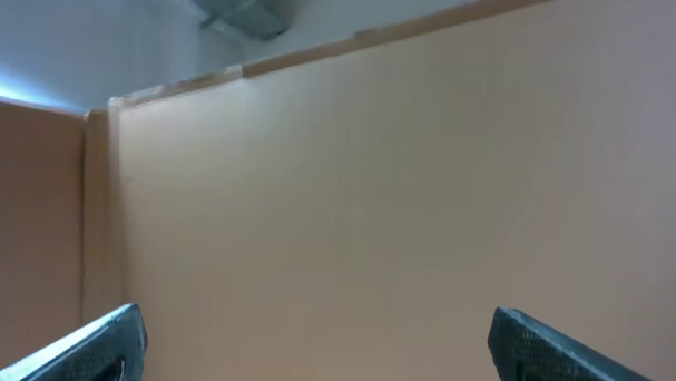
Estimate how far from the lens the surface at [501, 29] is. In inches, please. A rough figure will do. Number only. 21
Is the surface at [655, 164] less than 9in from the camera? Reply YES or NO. NO.
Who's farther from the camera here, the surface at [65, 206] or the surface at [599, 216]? surface at [65, 206]
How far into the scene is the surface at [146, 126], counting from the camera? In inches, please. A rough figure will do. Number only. 32
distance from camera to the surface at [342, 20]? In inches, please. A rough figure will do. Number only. 79
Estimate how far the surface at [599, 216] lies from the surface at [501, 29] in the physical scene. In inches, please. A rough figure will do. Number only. 11
